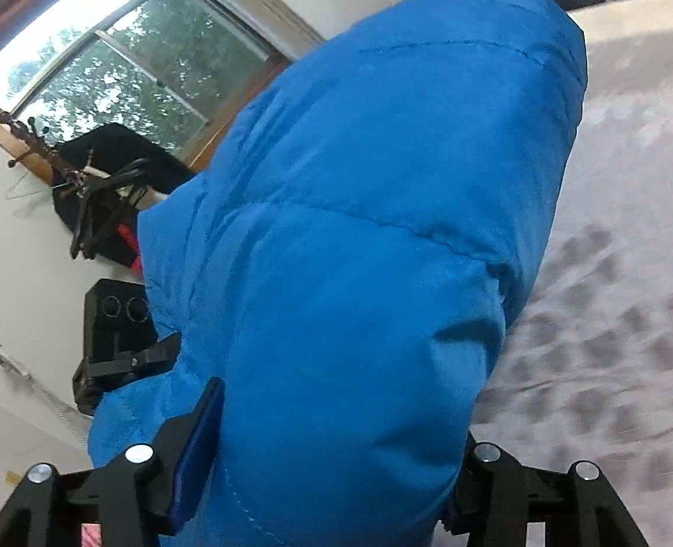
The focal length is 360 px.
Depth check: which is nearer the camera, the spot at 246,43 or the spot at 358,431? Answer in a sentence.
Of the spot at 246,43 and the spot at 358,431, the shallower in depth is the spot at 358,431.
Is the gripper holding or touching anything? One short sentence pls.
Yes, it's at a puffy blue stitched fabric item between its black fingers.
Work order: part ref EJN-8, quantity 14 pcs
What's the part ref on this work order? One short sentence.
The part ref is EJN-8.
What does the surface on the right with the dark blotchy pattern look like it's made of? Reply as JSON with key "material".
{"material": "fabric"}
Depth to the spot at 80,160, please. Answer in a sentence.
From the viewpoint of this photo, the spot at 80,160 is 108.0 cm away.
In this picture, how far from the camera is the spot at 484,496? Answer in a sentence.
The spot at 484,496 appears at a camera distance of 6.3 cm.
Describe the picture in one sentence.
A puffy blue stitched fabric item fills the middle of an indoor view, with black gripper parts at the bottom, a pale patterned surface on the right and a window at upper left.
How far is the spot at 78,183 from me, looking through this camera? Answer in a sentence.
The spot at 78,183 lies at roughly 105.8 cm from the camera.
